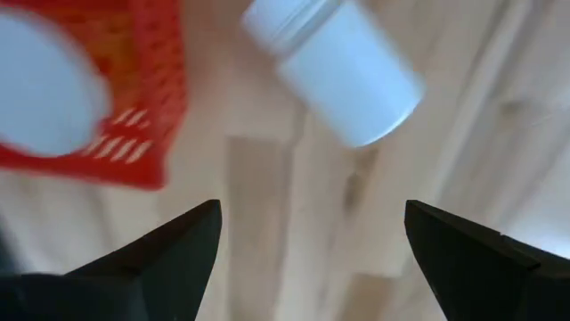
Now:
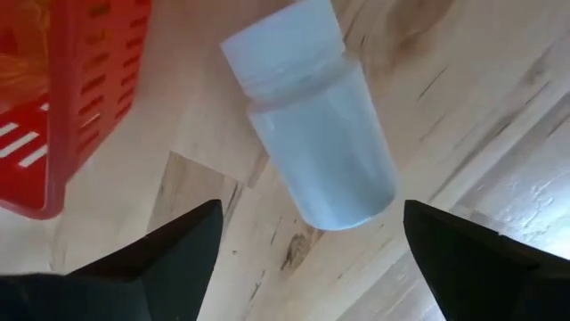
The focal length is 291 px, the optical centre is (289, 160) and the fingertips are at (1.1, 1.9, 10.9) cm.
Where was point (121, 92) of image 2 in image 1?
[179, 92]
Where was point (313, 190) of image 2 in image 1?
[344, 111]
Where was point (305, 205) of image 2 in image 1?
[343, 128]
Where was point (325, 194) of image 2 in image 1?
[354, 111]
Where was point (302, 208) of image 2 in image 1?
[341, 133]
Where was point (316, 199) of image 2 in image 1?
[349, 119]
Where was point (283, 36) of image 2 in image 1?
out of view
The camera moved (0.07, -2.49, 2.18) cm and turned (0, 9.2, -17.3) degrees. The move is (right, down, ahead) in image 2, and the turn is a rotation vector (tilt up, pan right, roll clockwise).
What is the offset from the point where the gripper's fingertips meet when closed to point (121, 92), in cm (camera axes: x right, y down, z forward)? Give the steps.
Match in image 1: (179, 92)
Lens distortion: small
Corrected for the turn = (179, 92) rotated by (0, -9.2, 17.3) degrees = (150, 48)
Shift in y = 48 − 92 = -44 px
Pixels from centre = 48 − 160 = -112 px
Depth = (focal length × move down − pixels from centre × move ahead) ÷ shift = (291 × (-2.49) − (-112) × 2.18) ÷ (-44) = (-724.59 − (-244.16)) ÷ (-44) = -480.43 ÷ (-44) = 10.9 cm
Right of the camera = (x − centre x) × depth ÷ focal length = (121 − 289) × 10.9 ÷ 291 = -6.3 cm
Down from the camera = (y − centre y) × depth ÷ focal length = (92 − 160) × 10.9 ÷ 291 = -2.5 cm
From the fingertips = (right, down, depth) − fingertips = (-6.3, -2.5, 10.9) − (1.1, 1.9, 10.9) = (-7.4, -4.4, 0.0) cm
Between the fingers? no
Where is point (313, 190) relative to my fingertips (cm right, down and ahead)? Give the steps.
Match in image 1: (344, 111)
Lens distortion: small
Corrected for the turn = (344, 111) rotated by (0, -9.2, 17.3) degrees = (309, 123)
Shift in y = 123 − 190 = -67 px
Pixels from centre = 123 − 160 = -37 px
Depth = (focal length × move down − pixels from centre × move ahead) ÷ shift = (291 × (-2.49) − (-37) × 2.18) ÷ (-67) = (-724.59 − (-80.66)) ÷ (-67) = -643.93 ÷ (-67) = 9.6 cm
Right of the camera = (x − centre x) × depth ÷ focal length = (313 − 289) × 9.6 ÷ 291 = 0.8 cm
Down from the camera = (y − centre y) × depth ÷ focal length = (190 − 160) × 9.6 ÷ 291 = 1.0 cm
From the fingertips = (right, down, depth) − fingertips = (0.8, 1.0, 9.6) − (1.1, 1.9, 10.9) = (-0.3, -0.9, -1.3) cm
Between the fingers? maybe
